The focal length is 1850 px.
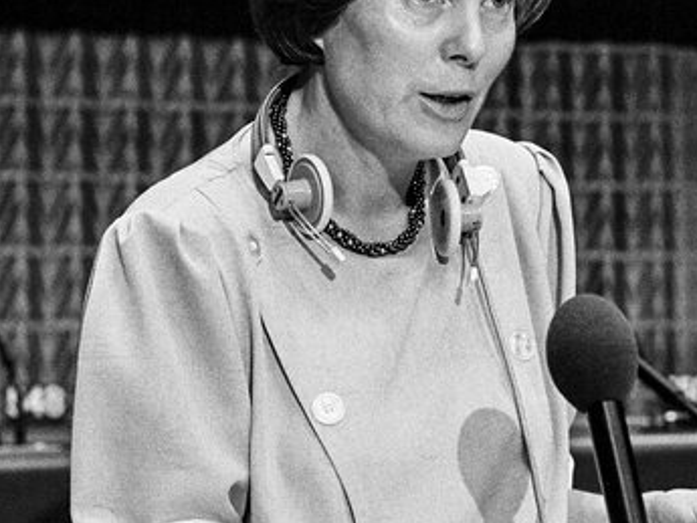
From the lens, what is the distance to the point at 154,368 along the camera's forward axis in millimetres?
1171

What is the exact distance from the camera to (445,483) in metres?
1.22

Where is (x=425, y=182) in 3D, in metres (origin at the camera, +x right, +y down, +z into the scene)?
(0.05, -0.06, 1.31)

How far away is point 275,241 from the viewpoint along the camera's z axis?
4.07 feet

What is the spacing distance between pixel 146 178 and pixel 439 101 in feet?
22.0

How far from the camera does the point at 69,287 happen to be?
25.3 feet

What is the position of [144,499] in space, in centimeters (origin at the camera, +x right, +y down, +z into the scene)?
(-13, 15, 116)

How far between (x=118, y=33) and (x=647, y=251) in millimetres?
2546

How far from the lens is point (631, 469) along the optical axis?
3.45 feet

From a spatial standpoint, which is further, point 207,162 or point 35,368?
point 35,368

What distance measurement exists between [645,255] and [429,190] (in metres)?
7.19

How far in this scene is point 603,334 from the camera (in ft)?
3.51

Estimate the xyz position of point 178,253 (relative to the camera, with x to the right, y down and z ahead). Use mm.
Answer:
(-108, -5, 1194)

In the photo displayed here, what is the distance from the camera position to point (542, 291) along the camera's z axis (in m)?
1.34

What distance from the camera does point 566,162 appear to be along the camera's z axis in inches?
324

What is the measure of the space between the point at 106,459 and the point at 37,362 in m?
6.55

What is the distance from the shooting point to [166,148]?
7.87 m

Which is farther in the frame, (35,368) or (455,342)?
(35,368)

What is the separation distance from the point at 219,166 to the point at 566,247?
0.29 meters

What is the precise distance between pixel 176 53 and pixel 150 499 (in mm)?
6861

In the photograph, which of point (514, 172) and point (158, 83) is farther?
point (158, 83)
